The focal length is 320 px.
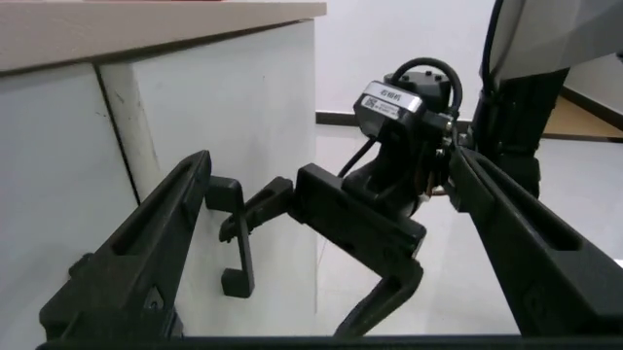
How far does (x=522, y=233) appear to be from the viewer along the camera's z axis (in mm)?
85

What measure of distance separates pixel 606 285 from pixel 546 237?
0.058 ft

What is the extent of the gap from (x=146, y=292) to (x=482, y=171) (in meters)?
0.107

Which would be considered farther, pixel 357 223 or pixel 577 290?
pixel 357 223

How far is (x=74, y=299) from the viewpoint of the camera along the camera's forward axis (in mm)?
66

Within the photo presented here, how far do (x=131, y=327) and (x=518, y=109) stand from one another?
29.8 cm

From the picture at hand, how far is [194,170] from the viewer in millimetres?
111

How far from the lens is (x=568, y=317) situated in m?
0.069

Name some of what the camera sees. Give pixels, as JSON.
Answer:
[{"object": "door handle", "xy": [245, 255]}]

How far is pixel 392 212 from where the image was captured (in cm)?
22.2

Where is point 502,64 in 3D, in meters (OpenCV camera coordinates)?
(0.155, -0.092, 0.254)

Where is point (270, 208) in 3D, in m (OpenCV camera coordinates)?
(-0.031, 0.023, 0.245)

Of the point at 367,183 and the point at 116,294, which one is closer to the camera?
the point at 116,294

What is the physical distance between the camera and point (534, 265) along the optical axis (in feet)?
0.261

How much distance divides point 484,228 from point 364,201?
0.122m

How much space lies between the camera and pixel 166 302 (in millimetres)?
85

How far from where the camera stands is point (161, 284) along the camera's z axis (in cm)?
8.2

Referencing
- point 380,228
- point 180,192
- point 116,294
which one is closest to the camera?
point 116,294
